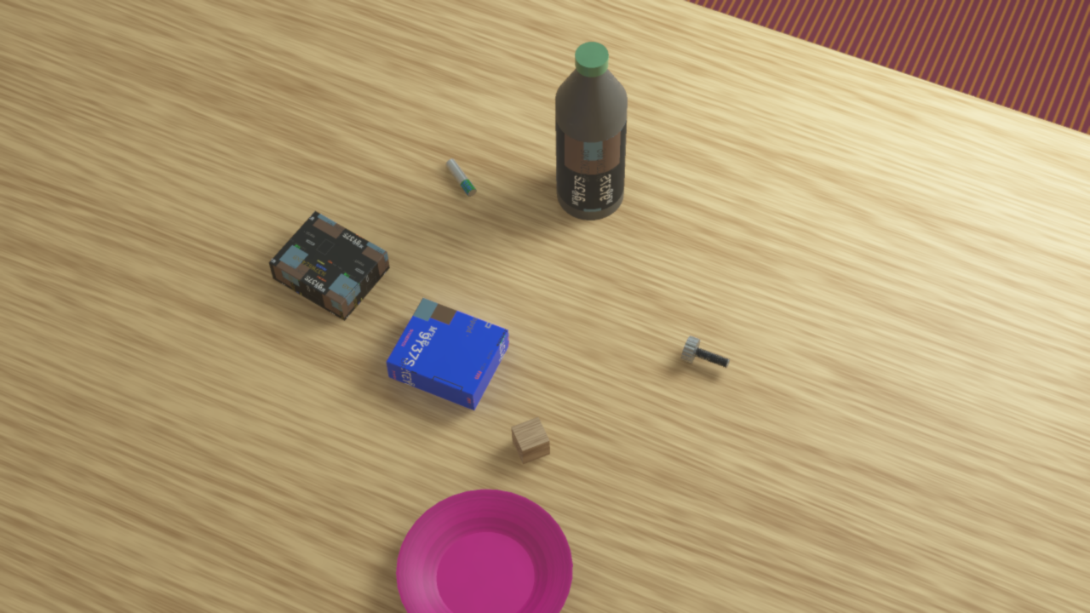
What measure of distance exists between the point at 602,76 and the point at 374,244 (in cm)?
27.8

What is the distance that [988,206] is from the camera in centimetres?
172.9

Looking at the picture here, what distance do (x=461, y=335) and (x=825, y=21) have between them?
164.6 cm

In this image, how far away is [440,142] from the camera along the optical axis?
5.843 feet

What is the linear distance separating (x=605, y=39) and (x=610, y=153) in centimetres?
24.5

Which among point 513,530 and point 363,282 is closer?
point 513,530

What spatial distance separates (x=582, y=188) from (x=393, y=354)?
24.3cm

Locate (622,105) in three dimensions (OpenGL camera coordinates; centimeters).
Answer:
(7.0, 18.3, -161.0)

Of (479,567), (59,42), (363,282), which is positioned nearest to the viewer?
(479,567)

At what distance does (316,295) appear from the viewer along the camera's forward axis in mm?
1663

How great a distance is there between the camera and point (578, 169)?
1660 millimetres

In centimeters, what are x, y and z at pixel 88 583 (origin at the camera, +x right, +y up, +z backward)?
(-39.5, -24.0, -153.4)

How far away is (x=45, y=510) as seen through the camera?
157.2cm

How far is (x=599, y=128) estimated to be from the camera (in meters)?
1.606

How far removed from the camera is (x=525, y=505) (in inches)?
60.84

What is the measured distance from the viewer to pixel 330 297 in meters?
1.650

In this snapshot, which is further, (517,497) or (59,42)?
(59,42)
